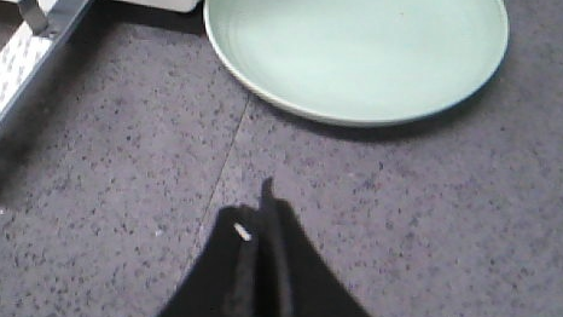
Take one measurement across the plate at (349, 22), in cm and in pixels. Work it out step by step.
Real size ≈ 19.1 cm
Opposite edges: (205, 23), (508, 23)
Apparent size = 508 - 205 = 303 px
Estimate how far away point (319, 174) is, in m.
0.339
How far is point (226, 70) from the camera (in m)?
0.392
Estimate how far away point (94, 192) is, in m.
0.333
